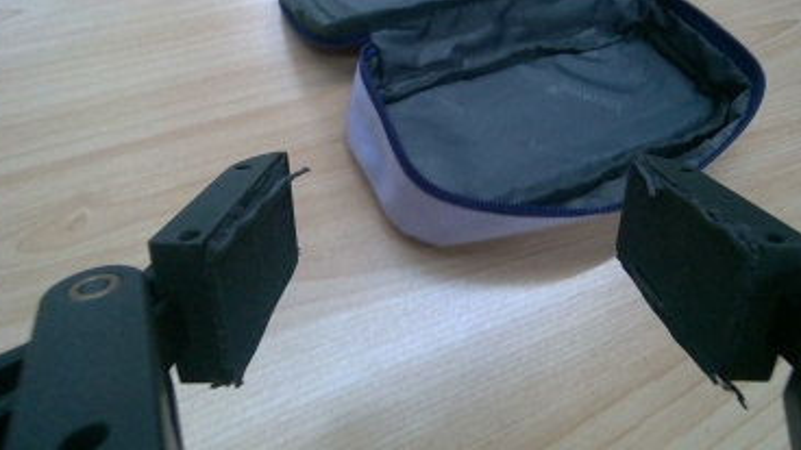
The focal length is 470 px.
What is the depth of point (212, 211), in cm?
7.9
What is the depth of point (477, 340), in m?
0.201
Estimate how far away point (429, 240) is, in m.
0.213
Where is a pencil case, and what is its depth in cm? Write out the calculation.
Pixel: (543, 70)
Edges: (350, 111), (738, 42)
Span in the image = sqrt((738 - 350)**2 + (111 - 42)**2) = 394 px
Real span ~ 21.6 cm
Depth = focal length * real span / span in the image = 470 * 21.6 / 394 = 25.8 cm
